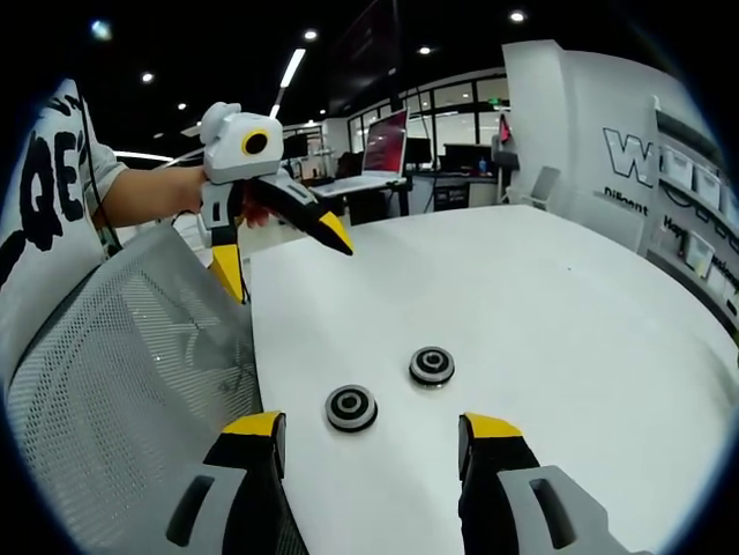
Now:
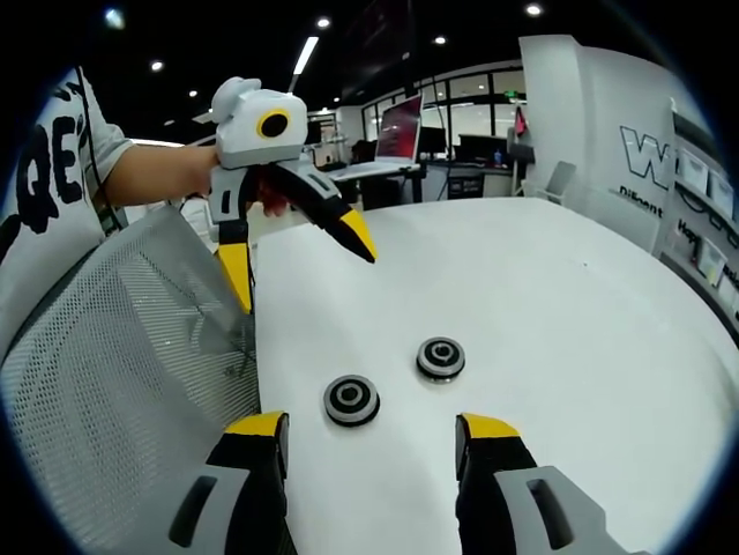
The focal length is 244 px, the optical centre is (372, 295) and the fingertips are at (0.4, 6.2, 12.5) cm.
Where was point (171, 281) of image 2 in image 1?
[168, 297]
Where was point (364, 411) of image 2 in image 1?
[363, 417]
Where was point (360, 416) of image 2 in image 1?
[359, 422]
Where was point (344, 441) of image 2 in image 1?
[345, 446]
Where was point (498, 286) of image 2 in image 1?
[484, 295]
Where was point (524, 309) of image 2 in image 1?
[510, 316]
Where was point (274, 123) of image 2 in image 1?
[255, 141]
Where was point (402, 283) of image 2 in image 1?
[391, 295]
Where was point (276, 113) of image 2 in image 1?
[257, 133]
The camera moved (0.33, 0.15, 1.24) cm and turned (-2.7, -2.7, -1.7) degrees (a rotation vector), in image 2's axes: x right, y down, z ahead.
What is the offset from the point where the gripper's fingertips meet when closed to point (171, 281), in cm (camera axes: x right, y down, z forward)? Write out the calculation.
In image 1: (168, 297)
Lens distortion: significant, but it mostly cancels in the depth
Corrected for the turn = (168, 297) rotated by (2.7, 2.7, 1.7) degrees = (187, 280)
Disparity in x = 187 - 171 = 16 px
Pixels from centre = 187 - 372 = -185 px
Depth = (focal length * move right - pixels from centre * move ahead) / disparity = (244 * 0.33 - (-185) * 1.24) / 16 = (80.52 - (-229.4)) / 16 = 309.92 / 16 = 19.4 cm
Right of the camera: about -21.3 cm
Down from the camera: about -1.5 cm
Offset = (right, down, depth) - fingertips = (-21.3, -1.5, 19.4) - (0.4, 6.2, 12.5) = (-21.7, -7.7, 6.9) cm
Between the fingers? no
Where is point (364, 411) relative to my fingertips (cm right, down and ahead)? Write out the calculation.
In image 1: (363, 417)
Lens distortion: small
Corrected for the turn = (363, 417) rotated by (2.7, 2.7, 1.7) degrees = (371, 403)
Disparity in y = 403 - 411 = -8 px, too small to triangulate
Depth by eye: about 16.3 cm
Right of the camera: about -0.6 cm
Down from the camera: about 8.4 cm
Offset = (right, down, depth) - fingertips = (-0.6, 8.4, 16.3) - (0.4, 6.2, 12.5) = (-1.0, 2.2, 3.8) cm
Between the fingers? no
